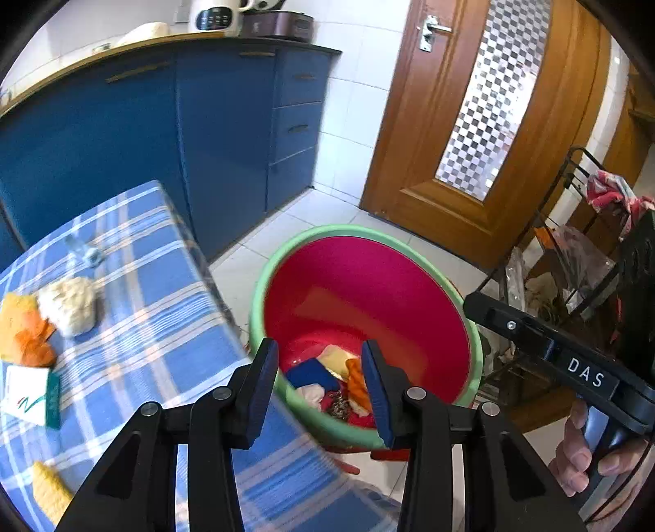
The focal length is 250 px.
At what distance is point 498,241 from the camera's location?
989 millimetres

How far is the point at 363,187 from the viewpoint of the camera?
46.76 inches

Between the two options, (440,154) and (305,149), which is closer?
(440,154)

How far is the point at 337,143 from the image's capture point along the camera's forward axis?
111.5 centimetres

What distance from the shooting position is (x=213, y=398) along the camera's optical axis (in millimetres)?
73

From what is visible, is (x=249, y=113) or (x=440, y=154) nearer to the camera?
(x=249, y=113)

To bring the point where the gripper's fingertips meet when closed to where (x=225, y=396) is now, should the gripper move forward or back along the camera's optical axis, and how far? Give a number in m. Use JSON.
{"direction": "back", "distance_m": 0.055}

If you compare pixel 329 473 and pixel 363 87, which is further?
pixel 363 87

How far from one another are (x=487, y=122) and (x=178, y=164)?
1097 millimetres

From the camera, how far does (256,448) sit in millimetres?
130

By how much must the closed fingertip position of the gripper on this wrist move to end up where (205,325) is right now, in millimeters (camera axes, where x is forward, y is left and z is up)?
(50, 91, -1)

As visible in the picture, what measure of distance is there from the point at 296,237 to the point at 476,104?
98.3 cm

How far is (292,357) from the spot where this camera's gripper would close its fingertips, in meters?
0.321

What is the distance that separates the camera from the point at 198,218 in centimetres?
72.3

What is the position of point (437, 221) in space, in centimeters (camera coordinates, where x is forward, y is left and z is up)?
(109.3, -55.0, 27.9)

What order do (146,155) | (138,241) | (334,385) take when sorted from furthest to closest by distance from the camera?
(146,155)
(334,385)
(138,241)

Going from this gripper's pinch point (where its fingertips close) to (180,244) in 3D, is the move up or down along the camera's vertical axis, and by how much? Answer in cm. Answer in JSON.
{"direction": "up", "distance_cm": 7.2}

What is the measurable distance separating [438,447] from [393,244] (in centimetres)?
28.4

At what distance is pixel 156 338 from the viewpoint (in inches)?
6.50

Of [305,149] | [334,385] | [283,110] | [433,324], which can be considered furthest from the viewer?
[305,149]

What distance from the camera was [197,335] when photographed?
174 mm

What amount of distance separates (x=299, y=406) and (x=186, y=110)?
67.8 cm

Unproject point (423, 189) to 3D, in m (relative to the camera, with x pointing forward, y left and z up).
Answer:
(1.026, -0.461, 0.410)

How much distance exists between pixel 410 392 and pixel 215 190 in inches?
32.40

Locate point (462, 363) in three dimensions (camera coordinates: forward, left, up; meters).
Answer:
(0.240, -0.157, -0.094)

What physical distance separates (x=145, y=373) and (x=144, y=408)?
0.111 meters

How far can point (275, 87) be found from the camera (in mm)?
675
